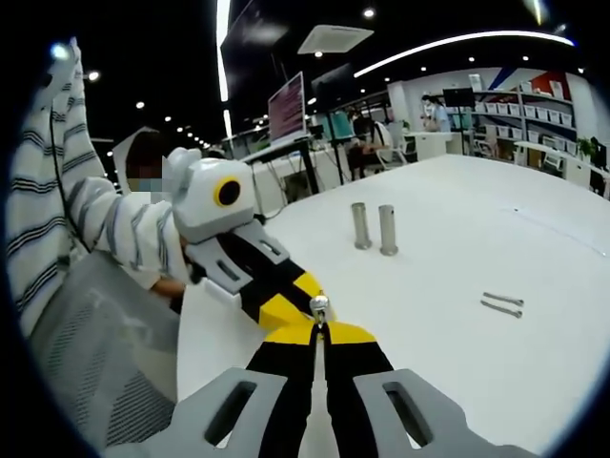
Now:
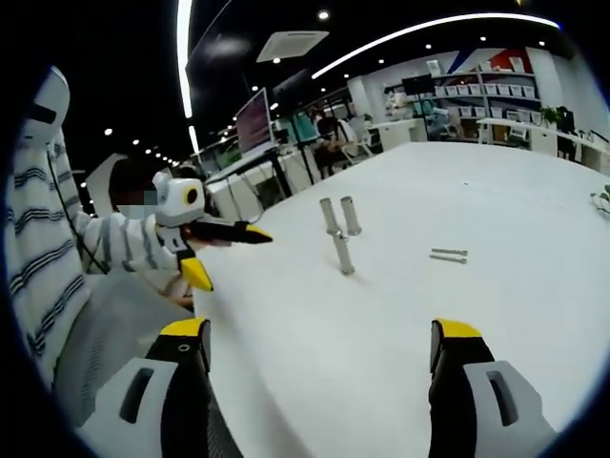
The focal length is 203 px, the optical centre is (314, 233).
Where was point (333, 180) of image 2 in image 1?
[365, 183]
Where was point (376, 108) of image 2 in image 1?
[414, 116]
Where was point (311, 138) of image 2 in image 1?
[346, 137]
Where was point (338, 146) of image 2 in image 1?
[373, 149]
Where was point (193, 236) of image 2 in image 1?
moved
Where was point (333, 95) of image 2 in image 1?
[372, 98]
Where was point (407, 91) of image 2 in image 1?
[447, 102]
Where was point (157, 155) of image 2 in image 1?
[189, 134]
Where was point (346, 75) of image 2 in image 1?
[387, 79]
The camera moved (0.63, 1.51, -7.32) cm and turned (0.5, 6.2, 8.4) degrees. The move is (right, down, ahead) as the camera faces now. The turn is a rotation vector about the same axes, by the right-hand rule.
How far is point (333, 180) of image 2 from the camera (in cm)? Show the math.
In image 1: (365, 183)
Lens distortion: small
Corrected for the turn = (365, 183) rotated by (-0.5, -6.2, -8.4) degrees = (335, 181)
Parallax in x = 335 - 333 = 2 px, too small to triangulate
Depth by eye ~ 68.1 cm
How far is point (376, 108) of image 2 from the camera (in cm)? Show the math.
In image 1: (414, 116)
Lens distortion: too large to triangulate
Depth by eye ~ 486.1 cm
